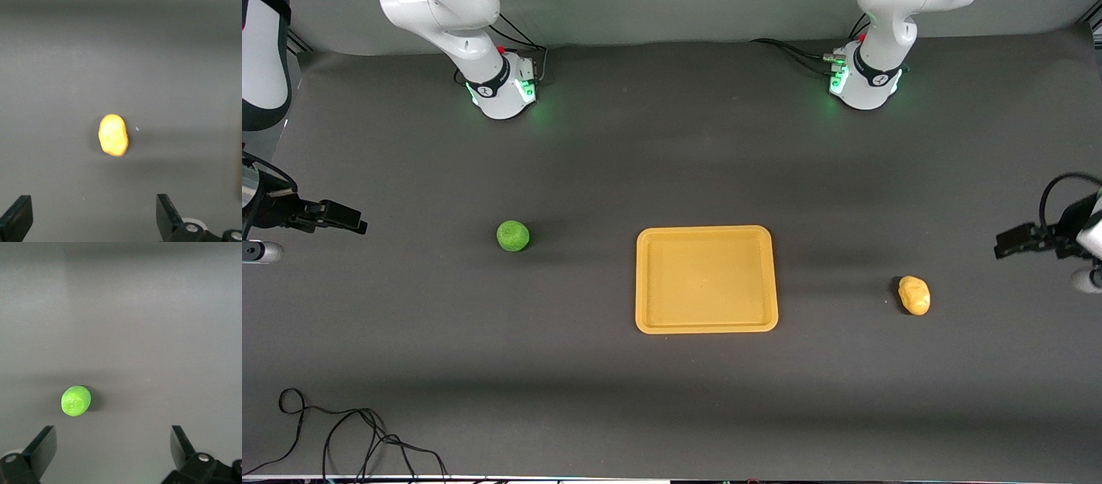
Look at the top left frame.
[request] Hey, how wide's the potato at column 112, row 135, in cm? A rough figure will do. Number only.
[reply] 6
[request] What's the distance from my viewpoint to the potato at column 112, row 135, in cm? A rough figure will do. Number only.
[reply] 45
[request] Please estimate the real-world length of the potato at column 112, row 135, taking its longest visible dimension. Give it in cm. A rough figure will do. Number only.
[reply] 9
